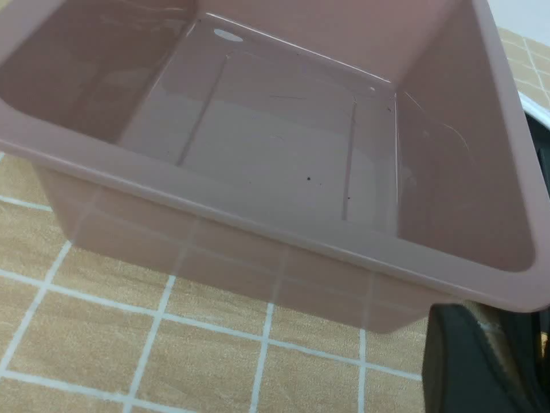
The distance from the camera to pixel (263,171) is 308 mm.
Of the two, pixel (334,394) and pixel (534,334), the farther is pixel (534,334).
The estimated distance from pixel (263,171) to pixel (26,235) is 129 mm.
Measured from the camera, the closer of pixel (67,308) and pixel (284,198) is pixel (67,308).
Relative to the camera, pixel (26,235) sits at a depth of 238 mm.
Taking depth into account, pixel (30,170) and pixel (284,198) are 130 mm apart.
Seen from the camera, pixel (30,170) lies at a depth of 262 mm.
